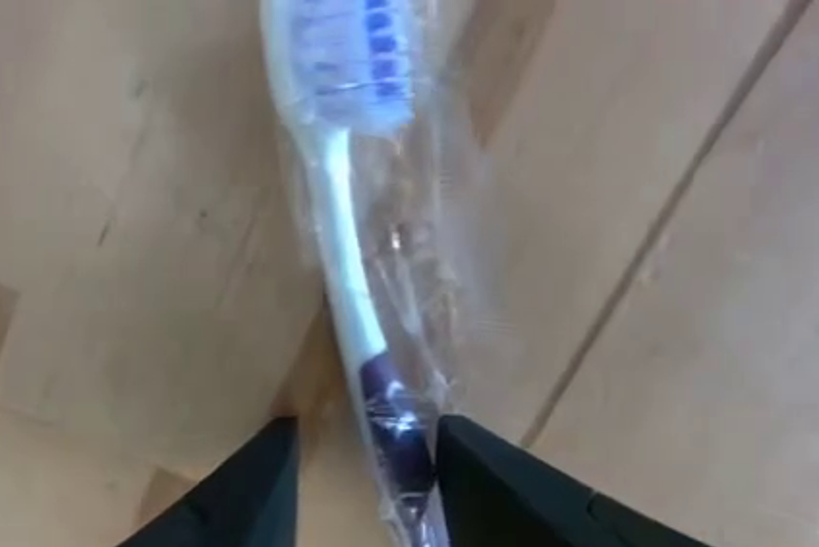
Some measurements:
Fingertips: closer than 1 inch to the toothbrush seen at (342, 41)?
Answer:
no
